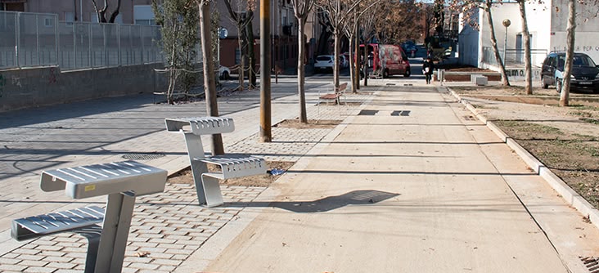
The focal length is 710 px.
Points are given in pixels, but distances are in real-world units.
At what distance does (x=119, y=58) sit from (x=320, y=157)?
1740cm

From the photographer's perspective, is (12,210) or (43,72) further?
(43,72)

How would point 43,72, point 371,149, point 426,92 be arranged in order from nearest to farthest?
point 371,149 < point 43,72 < point 426,92

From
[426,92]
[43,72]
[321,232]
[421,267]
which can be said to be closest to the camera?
[421,267]

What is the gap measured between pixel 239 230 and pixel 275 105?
17.4m

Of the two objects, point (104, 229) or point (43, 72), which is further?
point (43, 72)

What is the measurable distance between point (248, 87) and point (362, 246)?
27.6 meters

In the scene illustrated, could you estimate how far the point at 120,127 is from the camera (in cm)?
1597

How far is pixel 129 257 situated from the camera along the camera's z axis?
19.1 feet

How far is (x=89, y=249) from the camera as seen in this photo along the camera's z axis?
16.8ft

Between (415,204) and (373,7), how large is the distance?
34.8m

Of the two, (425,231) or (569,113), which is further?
(569,113)

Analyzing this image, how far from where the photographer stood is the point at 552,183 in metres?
9.11

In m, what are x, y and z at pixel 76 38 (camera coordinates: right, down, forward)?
(-7.55, -3.31, 23.92)

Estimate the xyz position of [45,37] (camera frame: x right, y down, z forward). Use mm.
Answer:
(-7725, -3022, 21468)

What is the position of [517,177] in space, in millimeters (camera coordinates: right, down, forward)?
(3001, 567, 9900)

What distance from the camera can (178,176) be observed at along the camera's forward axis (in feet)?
32.1

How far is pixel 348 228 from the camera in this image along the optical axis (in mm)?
6967

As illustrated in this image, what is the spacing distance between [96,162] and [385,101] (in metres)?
16.5

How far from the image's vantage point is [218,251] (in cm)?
609

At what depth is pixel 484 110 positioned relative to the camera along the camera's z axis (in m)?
21.5

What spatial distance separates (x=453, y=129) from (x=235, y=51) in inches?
1532

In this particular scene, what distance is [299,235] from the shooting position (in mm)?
6669
